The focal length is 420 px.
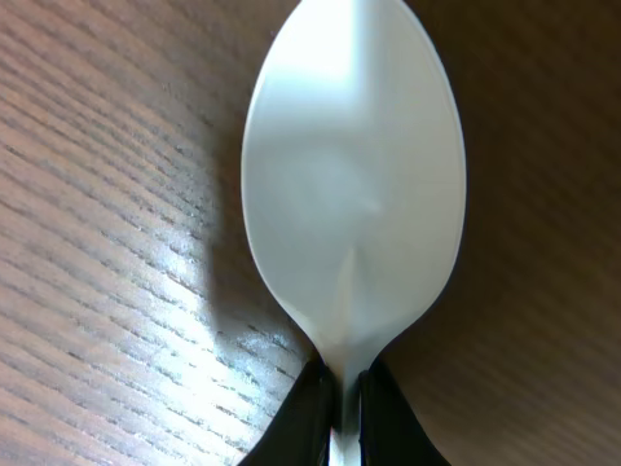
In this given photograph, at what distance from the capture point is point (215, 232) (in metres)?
0.086

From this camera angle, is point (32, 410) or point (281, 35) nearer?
point (281, 35)

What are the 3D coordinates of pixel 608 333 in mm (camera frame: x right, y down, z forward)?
(67, 22, 88)

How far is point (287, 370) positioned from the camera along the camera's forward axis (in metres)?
0.097

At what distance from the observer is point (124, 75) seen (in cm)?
7.7

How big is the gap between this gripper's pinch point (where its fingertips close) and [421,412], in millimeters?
23

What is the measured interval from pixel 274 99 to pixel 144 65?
0.024 m

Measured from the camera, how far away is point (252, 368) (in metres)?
0.097

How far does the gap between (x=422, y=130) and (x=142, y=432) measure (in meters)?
0.096

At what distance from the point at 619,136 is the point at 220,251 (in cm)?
8.0

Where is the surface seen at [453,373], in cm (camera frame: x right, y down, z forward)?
(3.3, 3.2, 9.4)

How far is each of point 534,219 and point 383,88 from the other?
0.134 feet

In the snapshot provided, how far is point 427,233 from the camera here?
7.9cm

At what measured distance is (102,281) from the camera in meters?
0.091

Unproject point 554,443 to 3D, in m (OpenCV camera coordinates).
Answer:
(0.061, 0.053, 0.100)

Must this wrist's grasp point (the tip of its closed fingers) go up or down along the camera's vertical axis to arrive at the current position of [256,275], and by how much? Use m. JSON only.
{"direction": "up", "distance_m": 0.025}

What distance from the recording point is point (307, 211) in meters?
0.078

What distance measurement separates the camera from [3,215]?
0.088 meters

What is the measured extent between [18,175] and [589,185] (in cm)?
11.1

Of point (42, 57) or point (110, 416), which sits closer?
point (42, 57)

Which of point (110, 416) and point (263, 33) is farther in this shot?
point (110, 416)

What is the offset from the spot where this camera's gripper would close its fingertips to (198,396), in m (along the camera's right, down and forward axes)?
(-0.032, 0.005, 0.006)

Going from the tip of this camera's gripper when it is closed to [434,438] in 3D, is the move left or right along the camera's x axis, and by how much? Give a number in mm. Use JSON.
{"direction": "right", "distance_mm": 25}

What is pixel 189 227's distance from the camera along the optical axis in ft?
0.282
